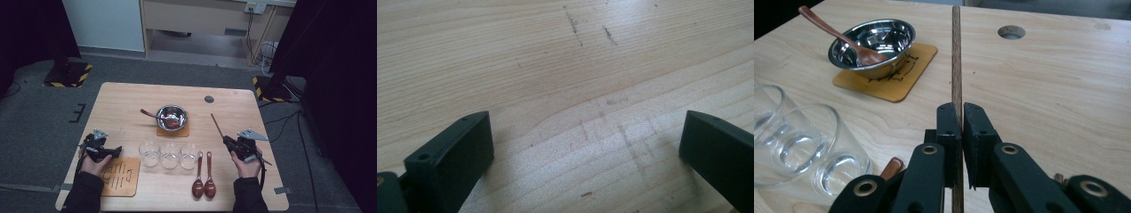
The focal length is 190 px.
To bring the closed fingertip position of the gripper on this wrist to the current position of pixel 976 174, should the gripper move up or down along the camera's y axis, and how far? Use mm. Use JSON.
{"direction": "down", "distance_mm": 20}

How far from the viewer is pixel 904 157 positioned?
0.221m

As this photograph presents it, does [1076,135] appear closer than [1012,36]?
Yes

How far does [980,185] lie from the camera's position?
81 mm

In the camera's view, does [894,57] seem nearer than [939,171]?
No

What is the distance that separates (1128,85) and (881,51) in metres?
0.367

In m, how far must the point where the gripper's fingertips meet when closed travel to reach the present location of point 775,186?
0.131

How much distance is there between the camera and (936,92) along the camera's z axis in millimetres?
280

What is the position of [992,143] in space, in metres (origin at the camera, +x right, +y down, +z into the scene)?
(0.020, 0.015, 0.077)

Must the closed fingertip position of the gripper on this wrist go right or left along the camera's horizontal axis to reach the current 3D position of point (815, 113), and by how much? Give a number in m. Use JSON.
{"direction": "left", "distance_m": 0.127}

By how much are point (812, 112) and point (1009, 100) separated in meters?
0.226

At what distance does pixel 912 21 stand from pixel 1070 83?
331mm

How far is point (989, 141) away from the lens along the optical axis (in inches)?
3.02

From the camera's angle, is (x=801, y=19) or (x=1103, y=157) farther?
(x=801, y=19)

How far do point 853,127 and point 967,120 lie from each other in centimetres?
21.3

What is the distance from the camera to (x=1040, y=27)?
359 mm

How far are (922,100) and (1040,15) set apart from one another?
307 mm

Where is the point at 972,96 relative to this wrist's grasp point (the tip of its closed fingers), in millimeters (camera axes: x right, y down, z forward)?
(34, -23, 157)

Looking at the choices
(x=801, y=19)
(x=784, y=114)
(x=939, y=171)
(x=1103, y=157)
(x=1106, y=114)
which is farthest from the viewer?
(x=801, y=19)

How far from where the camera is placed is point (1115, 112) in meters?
0.229

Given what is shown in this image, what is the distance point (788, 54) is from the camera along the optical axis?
39.5cm

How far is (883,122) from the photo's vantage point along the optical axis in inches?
10.13

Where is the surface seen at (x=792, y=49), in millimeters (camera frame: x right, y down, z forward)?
(-319, -123, 407)

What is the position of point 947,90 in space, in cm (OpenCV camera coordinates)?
(0.9, -2.3, 28.1)

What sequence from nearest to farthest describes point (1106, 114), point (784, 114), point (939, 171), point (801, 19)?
1. point (939, 171)
2. point (784, 114)
3. point (1106, 114)
4. point (801, 19)

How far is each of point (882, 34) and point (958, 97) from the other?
28.4 cm

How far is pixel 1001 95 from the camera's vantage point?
10.40 inches
